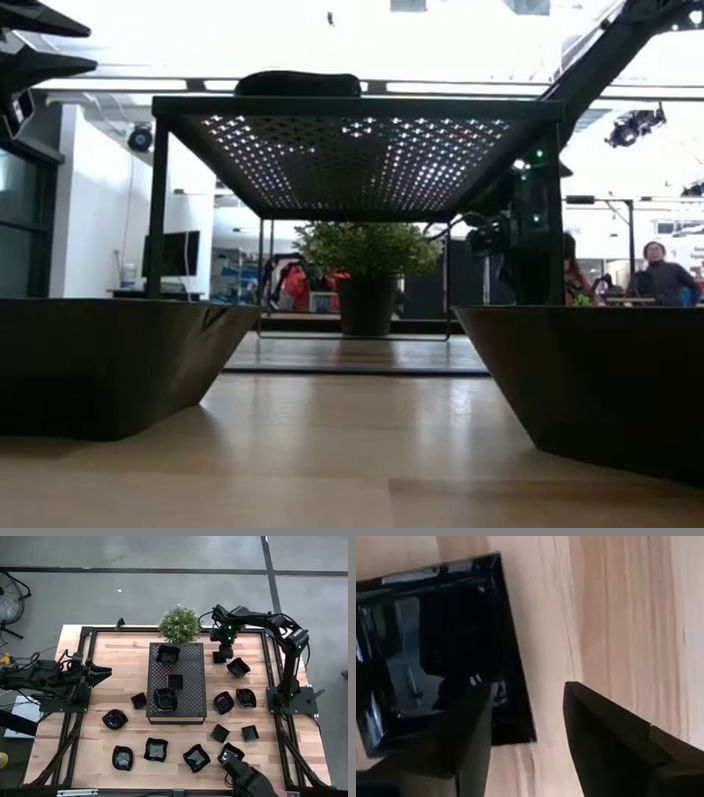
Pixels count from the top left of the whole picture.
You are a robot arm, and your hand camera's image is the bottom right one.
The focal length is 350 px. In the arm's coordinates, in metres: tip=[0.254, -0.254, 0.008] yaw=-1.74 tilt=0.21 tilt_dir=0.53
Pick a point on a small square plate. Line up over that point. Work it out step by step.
Small square plate: pixel (421, 651)
Going straight down, the gripper lands at: (535, 676)
Gap right in the picture ≈ -0.041 m
Gap up in the picture ≈ 0.009 m
Picture right, in the arm's axes = (cos(yaw), sin(yaw)) = (cos(-1.74), sin(-1.74)) = (-0.168, -0.986)
Picture up, in the arm's axes = (-sin(yaw), cos(yaw)) = (0.986, -0.168)
Move = gap right × picture right + gap up × picture up = -0.041 × (-0.168, -0.986) + 0.009 × (0.986, -0.168) = (0.016, 0.039) m
Target = tip + move = (0.254, -0.254) + (0.016, 0.039) = (0.270, -0.215) m
Length of the move = √(0.016² + 0.039²) = 0.042 m
Already lined up (within 0.02 m)? 0.042 ≥ 0.02, so no
